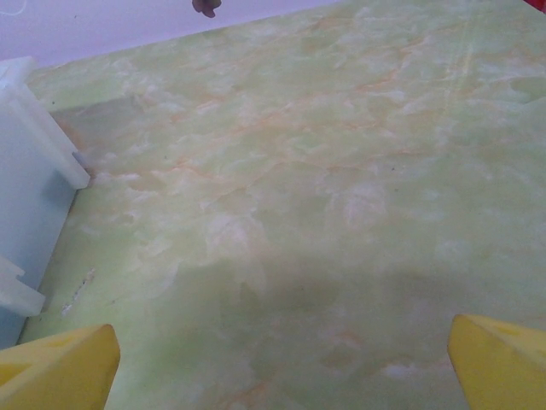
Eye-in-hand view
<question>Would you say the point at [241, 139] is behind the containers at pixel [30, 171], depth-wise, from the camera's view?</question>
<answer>yes</answer>
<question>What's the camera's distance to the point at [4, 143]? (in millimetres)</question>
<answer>It's roughly 170 millimetres from the lens.</answer>
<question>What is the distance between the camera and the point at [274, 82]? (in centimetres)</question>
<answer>27.9 centimetres or so.</answer>
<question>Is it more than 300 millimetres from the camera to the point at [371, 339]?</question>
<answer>no</answer>
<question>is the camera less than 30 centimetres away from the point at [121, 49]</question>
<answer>no</answer>
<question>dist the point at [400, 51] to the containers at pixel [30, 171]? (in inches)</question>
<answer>Around 11.2 inches.</answer>
